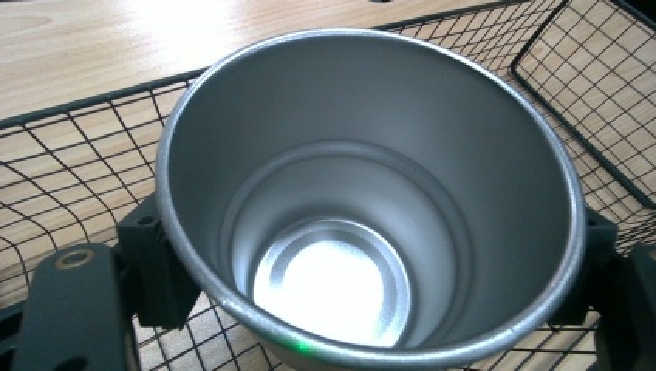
Operator: Please tell me the depth of pixel <514, 56> as seen from the camera. I need it in meters.
Robot: Depth: 0.285 m.
Operator: How far apart, point to point, are pixel <44, 232> and pixel <27, 118>? I need it in meters.
Robot: Around 0.087 m.
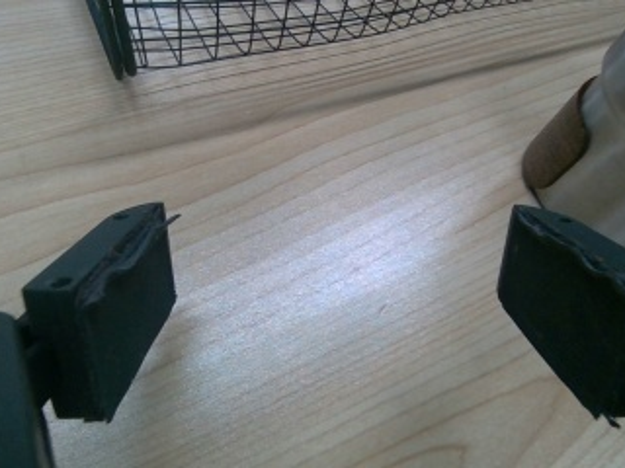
Operator: Please tell me the depth of pixel <198, 242> as seen from the camera. I need it in meters.
Robot: Depth: 0.129 m.
Operator: How far apart, point to point, are the basket @ <288, 24> and pixel <198, 242>? I need it in meters.
Robot: Around 0.118 m.
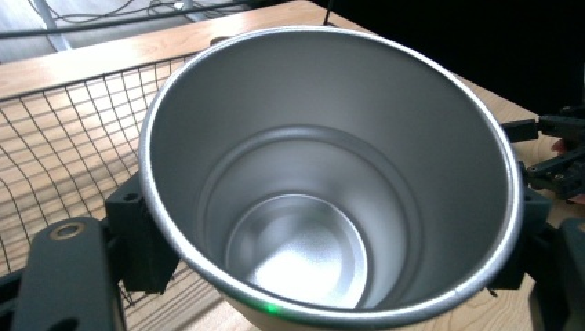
Operator: Please tell me the depth of pixel <17, 175> as seen from the camera. I need it in meters.
Robot: Depth: 0.246 m.
Operator: How far apart, point to point, are pixel <17, 175> and pixel <573, 142>? I need it in meters.
Robot: Around 0.509 m.
